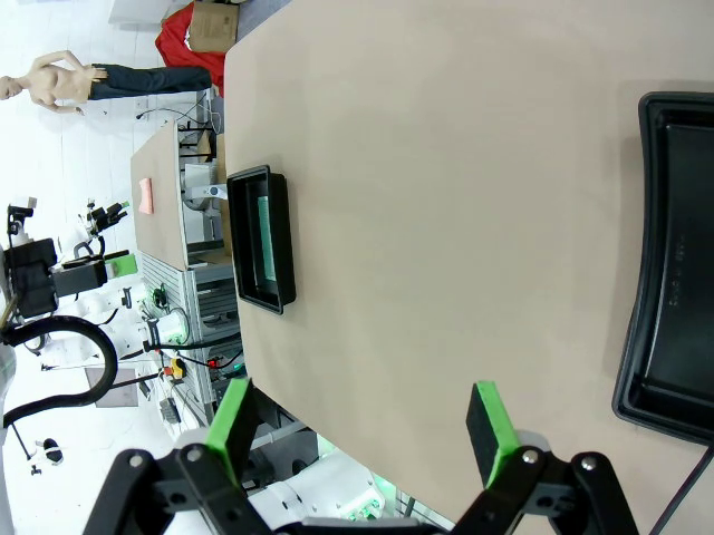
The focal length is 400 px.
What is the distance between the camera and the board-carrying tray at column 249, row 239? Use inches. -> approx. 22.9 inches
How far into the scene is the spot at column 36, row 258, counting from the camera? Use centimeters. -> approx. 35.1 centimeters
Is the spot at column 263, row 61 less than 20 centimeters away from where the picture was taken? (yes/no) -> no
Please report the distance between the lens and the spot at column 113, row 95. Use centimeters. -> approx. 217.3 centimeters
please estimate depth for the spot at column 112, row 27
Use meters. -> approx. 2.327 meters
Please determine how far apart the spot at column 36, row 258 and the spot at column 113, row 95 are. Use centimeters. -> approx. 255.7 centimeters
